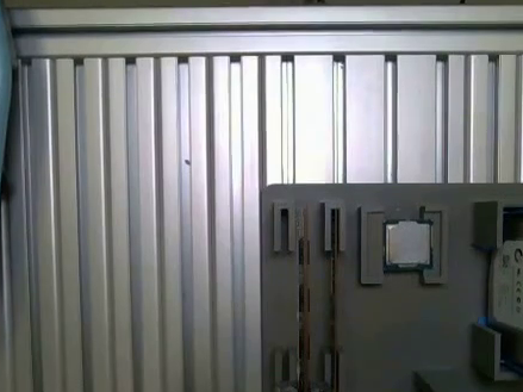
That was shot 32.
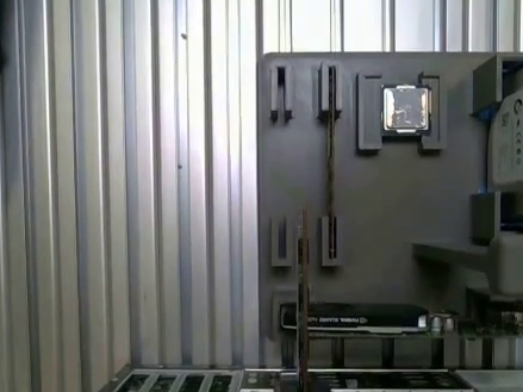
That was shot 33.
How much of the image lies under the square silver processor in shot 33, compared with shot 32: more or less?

More.

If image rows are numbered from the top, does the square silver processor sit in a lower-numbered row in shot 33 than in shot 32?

Yes.

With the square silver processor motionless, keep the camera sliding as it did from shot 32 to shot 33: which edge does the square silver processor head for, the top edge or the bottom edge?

The top edge.

